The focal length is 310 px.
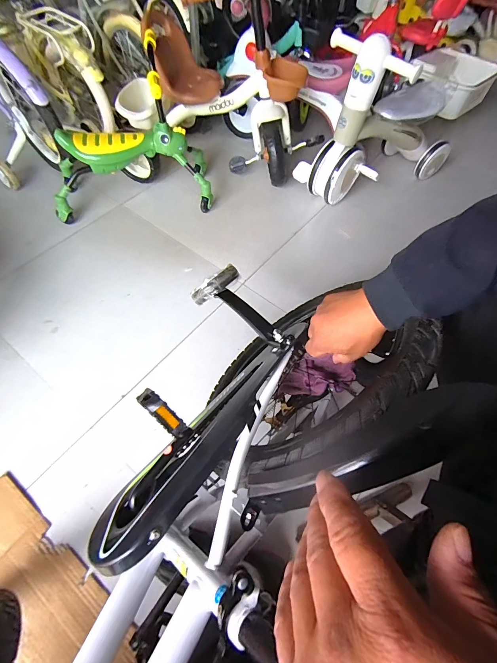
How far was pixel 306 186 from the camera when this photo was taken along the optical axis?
1.22 m

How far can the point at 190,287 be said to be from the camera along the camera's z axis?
991 millimetres

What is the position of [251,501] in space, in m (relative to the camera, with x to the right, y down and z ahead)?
(0.003, 0.202, 0.370)

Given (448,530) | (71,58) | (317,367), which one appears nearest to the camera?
(448,530)

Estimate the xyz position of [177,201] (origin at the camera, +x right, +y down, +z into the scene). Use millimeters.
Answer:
(-259, -471, 1127)

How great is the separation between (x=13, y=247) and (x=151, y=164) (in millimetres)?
541

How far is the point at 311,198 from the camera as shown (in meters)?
1.22

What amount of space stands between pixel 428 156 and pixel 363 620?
1.52 metres

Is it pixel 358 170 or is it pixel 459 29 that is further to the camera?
pixel 459 29

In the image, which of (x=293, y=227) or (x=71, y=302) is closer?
(x=71, y=302)

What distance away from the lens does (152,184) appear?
112.8 centimetres

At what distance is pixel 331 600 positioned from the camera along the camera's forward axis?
0.474 ft

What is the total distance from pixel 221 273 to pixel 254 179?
81.7 centimetres

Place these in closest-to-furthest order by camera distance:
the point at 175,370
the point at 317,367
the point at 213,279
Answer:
1. the point at 317,367
2. the point at 213,279
3. the point at 175,370

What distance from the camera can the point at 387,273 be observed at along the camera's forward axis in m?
0.39

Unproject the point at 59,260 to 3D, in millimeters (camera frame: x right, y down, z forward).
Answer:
(-610, -231, 1003)

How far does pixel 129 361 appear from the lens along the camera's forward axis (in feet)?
2.88

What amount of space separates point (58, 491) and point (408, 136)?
151.3 centimetres

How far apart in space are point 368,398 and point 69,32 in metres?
1.45

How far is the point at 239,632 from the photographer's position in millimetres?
259

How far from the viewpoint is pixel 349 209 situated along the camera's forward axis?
1.18 metres

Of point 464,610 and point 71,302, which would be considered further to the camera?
point 71,302

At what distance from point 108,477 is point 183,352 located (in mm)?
351
